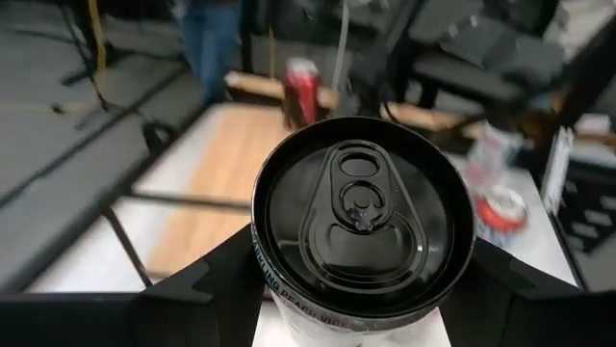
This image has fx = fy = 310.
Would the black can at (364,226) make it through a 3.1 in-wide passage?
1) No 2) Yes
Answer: 2
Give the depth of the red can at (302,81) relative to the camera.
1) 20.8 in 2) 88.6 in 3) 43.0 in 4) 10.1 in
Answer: 1
